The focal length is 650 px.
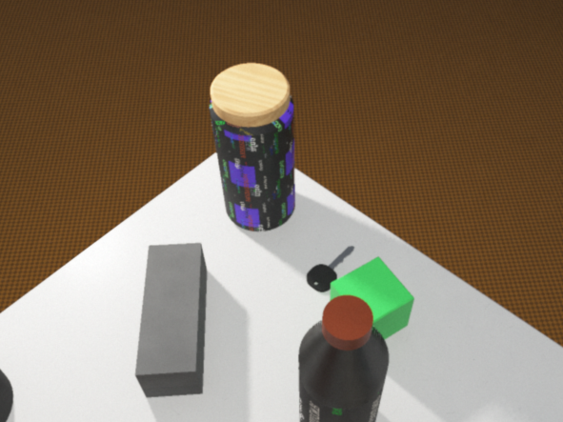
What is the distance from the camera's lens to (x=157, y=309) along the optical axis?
1.726 feet

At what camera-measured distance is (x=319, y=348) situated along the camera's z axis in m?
0.394

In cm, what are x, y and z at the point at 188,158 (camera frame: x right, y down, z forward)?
(-26.7, -15.0, 188.4)

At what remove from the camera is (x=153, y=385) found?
19.98 inches

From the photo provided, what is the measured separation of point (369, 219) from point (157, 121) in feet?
4.772

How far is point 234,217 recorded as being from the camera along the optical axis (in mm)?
614

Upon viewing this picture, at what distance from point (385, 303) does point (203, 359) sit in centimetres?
15.7

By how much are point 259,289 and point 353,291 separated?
3.92 inches

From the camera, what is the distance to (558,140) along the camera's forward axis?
189.1cm

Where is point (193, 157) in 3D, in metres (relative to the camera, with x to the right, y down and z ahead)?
(-0.251, -0.153, 1.886)

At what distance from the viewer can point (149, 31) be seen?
7.398ft

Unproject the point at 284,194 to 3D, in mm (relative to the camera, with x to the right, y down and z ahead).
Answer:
(3, -15, 590)

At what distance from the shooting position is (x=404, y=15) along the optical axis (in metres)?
2.287

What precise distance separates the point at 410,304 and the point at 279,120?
0.183 meters

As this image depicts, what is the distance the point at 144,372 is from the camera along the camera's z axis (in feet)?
1.616

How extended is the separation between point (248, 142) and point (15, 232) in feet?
4.555

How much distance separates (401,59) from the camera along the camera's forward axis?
2138 millimetres
